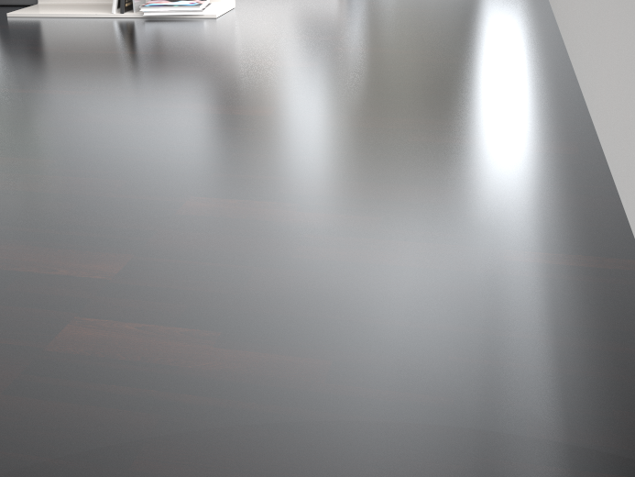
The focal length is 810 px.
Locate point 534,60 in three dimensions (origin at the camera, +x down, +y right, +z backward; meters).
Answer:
(-0.55, 0.67, -2.45)

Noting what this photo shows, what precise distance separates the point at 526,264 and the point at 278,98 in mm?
1059

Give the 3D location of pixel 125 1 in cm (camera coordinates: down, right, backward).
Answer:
(-102, -83, -337)

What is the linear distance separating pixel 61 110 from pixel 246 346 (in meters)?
1.25

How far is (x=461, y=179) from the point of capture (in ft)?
5.03

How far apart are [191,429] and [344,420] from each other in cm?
16

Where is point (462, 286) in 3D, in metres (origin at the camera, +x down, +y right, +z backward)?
(0.07, 0.20, -1.15)

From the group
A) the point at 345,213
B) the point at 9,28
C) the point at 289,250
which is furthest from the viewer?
the point at 9,28

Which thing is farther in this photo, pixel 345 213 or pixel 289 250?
pixel 345 213

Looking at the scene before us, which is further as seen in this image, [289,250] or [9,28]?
[9,28]

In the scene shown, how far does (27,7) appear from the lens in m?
3.60

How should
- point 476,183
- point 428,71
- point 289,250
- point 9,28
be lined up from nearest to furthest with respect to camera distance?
point 289,250, point 476,183, point 428,71, point 9,28

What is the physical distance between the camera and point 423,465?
0.83 meters

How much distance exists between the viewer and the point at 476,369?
3.19 ft

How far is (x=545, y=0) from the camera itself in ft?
11.6

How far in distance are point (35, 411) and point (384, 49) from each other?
199 centimetres

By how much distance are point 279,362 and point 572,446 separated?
34 centimetres

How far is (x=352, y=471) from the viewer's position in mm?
821

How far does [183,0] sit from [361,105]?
176 cm

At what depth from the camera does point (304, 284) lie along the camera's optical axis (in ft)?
3.83

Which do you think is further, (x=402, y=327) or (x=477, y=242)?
(x=477, y=242)

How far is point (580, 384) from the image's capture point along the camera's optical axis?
94cm

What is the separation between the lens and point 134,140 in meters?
1.79
